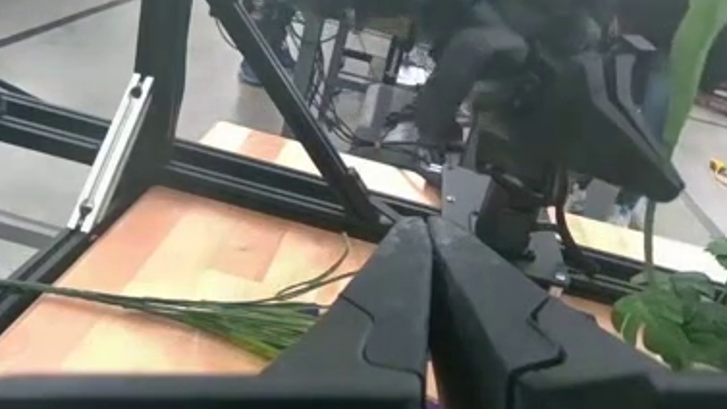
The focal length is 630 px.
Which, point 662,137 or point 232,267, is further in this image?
point 232,267

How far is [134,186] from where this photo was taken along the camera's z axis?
580mm

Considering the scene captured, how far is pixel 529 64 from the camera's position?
0.970ft

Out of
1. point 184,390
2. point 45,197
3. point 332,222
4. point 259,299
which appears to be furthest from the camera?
point 45,197

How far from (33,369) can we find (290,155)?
1.218 ft

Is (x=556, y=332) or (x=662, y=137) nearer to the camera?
(x=556, y=332)

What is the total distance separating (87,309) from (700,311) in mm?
427

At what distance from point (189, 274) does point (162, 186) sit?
142mm

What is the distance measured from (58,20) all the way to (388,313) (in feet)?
12.097

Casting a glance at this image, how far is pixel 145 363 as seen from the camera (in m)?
0.417

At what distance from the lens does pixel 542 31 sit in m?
0.299

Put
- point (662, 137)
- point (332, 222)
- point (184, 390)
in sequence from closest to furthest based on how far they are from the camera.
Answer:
point (184, 390) → point (662, 137) → point (332, 222)

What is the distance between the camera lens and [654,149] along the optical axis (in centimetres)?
29.5

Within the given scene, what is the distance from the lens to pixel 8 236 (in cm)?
172.4

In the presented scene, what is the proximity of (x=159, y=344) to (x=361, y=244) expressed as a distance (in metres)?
0.223

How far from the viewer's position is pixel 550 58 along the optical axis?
0.297 m

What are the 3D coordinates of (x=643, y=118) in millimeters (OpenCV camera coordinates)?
(134, -41, 296)

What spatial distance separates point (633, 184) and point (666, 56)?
69mm

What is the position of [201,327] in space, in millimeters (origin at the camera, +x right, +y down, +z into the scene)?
(-114, 85, 453)

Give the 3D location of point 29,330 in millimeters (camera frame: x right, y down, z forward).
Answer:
(-220, 82, 422)

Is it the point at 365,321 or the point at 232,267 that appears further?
the point at 232,267

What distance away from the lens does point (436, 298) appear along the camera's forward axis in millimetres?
90

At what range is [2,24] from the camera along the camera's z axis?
2995 mm
